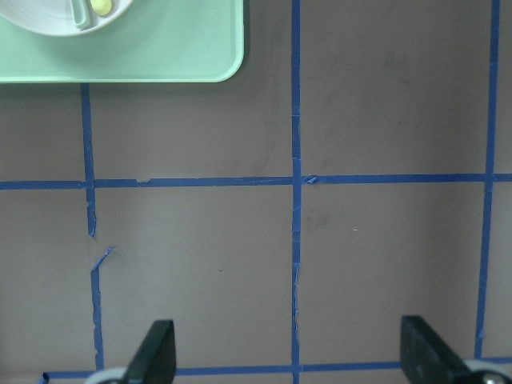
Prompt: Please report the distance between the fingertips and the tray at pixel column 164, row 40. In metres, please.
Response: About 0.362 m straight-line.

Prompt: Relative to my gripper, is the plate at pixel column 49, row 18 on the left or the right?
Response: Left for the plate at pixel column 49, row 18.

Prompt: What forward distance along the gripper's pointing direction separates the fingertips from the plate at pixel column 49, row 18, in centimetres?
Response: Roughly 25.7 cm ahead of the tips.

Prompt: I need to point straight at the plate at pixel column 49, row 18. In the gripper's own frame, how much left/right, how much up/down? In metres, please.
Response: Move 0.238 m left and 0.220 m up.

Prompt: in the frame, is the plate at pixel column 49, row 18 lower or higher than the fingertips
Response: In the frame, the plate at pixel column 49, row 18 appears higher than the fingertips.

